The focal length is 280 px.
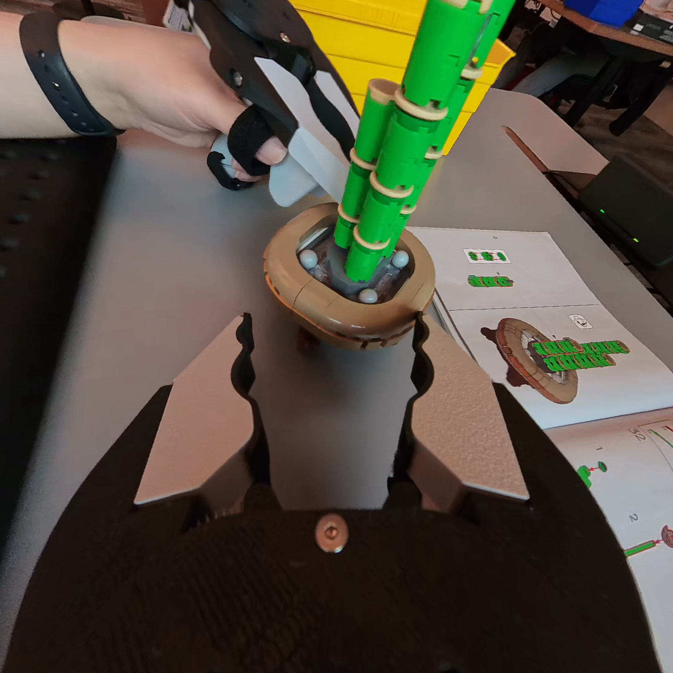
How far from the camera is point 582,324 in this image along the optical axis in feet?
0.800

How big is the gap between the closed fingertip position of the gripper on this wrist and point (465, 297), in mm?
139

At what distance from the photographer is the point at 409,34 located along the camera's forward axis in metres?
0.243

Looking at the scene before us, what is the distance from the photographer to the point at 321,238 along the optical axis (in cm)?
16.8

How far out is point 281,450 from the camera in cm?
15.2

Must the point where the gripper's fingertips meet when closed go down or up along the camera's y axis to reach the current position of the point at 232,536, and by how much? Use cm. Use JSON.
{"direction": "down", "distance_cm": 4.8}

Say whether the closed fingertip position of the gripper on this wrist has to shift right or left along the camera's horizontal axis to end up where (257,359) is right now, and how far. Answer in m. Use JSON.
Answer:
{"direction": "left", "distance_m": 0.047}

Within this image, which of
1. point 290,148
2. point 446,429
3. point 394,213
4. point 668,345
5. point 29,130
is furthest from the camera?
point 668,345

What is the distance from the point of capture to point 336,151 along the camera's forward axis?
0.160 metres

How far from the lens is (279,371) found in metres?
0.174

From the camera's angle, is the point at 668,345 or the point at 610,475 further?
the point at 668,345

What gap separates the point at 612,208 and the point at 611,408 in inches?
11.09

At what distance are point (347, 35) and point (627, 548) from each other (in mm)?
412

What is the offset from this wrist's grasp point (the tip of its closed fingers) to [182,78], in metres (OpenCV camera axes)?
(-0.090, -0.141, 0.015)

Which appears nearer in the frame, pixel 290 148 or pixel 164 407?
pixel 164 407

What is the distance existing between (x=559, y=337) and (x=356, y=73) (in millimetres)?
297

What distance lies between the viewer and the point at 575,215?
34.7 centimetres

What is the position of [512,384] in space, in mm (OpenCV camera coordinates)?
(119, 32, 190)

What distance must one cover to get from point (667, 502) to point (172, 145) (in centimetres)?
46.2

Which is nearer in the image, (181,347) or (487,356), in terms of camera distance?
(181,347)

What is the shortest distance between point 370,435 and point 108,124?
0.907 feet

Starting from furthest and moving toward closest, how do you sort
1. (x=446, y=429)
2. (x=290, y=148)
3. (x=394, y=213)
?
(x=290, y=148), (x=394, y=213), (x=446, y=429)

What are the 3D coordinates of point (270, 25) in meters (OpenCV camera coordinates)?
(-0.037, -0.174, 0.158)

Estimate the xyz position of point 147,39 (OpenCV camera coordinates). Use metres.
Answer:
(-0.111, -0.174, 0.166)

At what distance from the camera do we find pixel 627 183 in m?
0.321

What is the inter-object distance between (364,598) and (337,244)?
0.463 feet

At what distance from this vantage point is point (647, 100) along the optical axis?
1.879m
